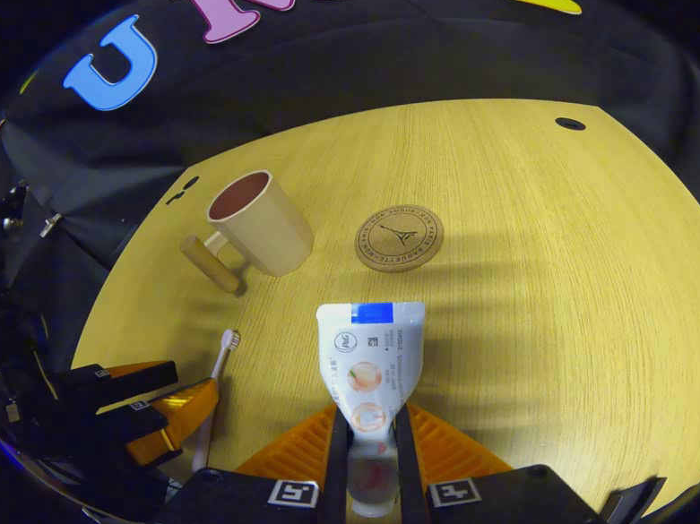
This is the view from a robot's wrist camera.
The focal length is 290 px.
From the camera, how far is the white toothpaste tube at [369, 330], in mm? The camera is 126 millimeters from the white toothpaste tube at [369, 330].
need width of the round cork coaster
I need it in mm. It's about 88 millimeters across.
